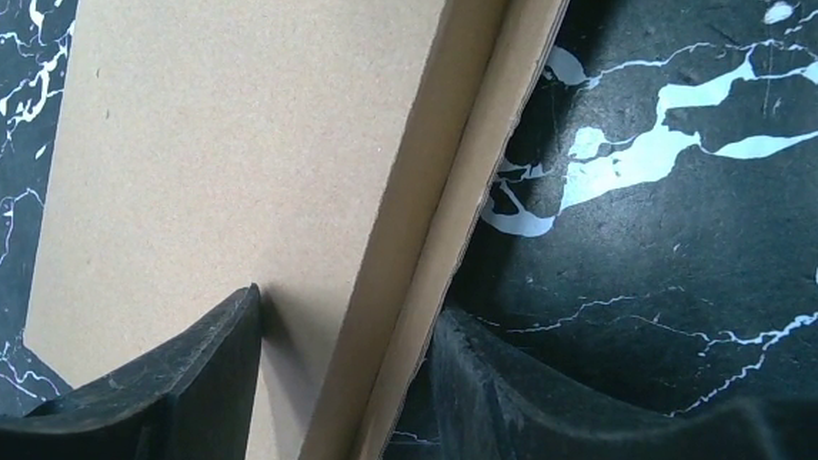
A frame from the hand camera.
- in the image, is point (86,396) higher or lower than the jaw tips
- lower
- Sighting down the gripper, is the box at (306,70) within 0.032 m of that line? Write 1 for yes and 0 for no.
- 0
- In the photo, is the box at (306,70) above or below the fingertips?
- above
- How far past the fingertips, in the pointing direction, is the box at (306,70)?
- 3.5 cm
